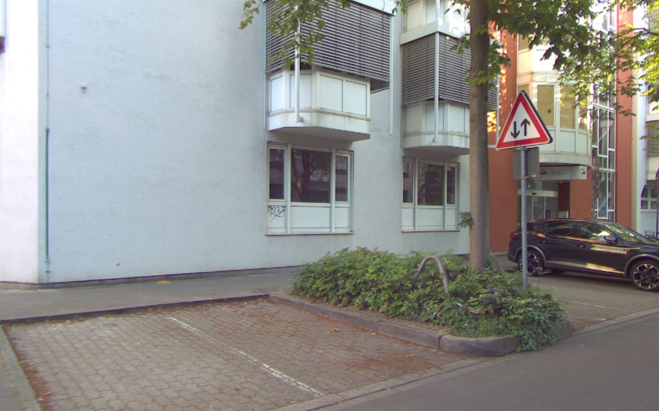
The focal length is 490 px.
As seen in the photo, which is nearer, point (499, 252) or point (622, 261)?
point (622, 261)

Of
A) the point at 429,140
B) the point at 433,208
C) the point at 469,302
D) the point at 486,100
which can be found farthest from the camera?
the point at 433,208

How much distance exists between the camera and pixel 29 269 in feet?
27.1

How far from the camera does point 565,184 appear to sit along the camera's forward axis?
71.3 feet

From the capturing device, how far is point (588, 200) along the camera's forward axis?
2438 centimetres

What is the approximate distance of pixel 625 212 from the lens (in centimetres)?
2563

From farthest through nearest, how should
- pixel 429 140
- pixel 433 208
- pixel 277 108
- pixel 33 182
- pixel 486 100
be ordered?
pixel 433 208 > pixel 429 140 > pixel 277 108 > pixel 33 182 > pixel 486 100

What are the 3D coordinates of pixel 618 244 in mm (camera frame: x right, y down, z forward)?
(6708, 886, 11759)

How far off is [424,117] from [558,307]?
22.8ft

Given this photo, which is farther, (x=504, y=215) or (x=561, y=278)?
(x=504, y=215)

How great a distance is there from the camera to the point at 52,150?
845cm

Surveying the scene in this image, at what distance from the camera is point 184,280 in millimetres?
9678

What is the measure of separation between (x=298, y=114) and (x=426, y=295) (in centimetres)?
552

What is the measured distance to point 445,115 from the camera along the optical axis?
13.9 meters

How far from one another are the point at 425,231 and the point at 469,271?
839 centimetres

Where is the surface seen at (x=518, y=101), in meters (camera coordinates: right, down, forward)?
(2.61, -1.40, 6.98)

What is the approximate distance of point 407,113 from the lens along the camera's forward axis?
14262mm

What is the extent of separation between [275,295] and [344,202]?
203 inches

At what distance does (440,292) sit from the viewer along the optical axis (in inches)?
256

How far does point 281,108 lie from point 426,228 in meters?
6.52

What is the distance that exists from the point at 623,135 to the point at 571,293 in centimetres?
1932

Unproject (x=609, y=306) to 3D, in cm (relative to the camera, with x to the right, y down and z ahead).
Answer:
(475, 166, 856)

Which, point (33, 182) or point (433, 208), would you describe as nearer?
point (33, 182)
